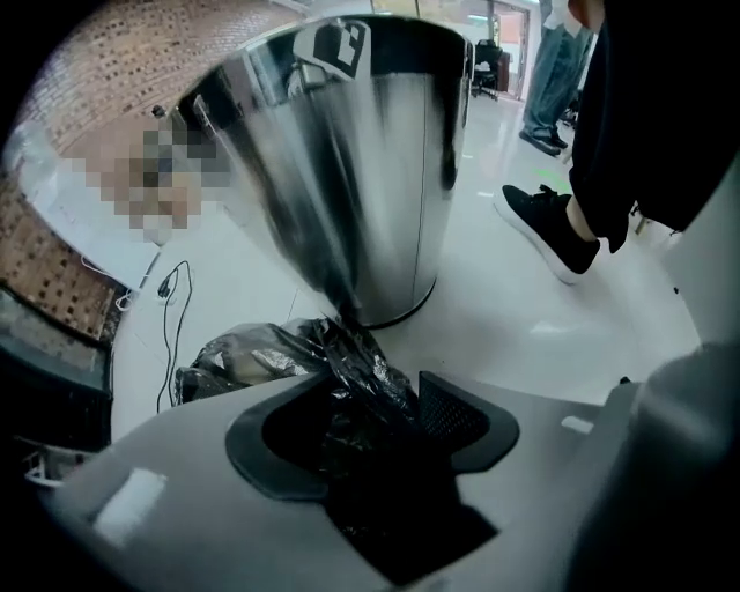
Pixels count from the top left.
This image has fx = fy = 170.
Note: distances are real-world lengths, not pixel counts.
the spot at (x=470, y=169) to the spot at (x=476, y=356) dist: 60 cm
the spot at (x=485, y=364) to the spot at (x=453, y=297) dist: 12 cm
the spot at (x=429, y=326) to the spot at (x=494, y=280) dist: 16 cm
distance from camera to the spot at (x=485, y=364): 23 cm
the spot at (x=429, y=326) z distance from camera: 28 cm
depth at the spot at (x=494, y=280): 29 cm
